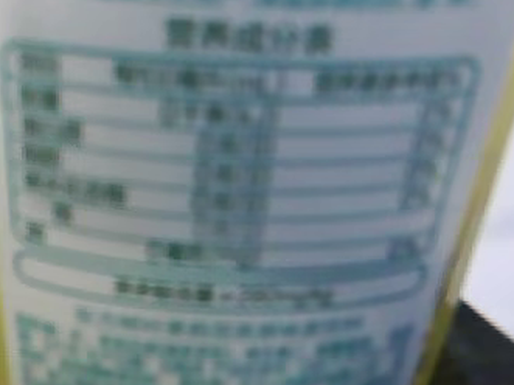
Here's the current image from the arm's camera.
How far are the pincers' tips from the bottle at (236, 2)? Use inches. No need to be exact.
3 inches

